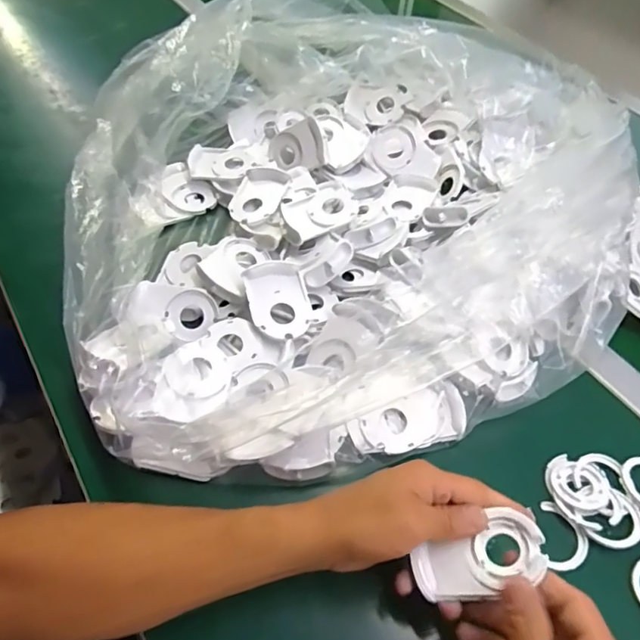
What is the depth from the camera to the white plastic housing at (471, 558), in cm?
34.8
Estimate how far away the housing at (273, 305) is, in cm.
50.4
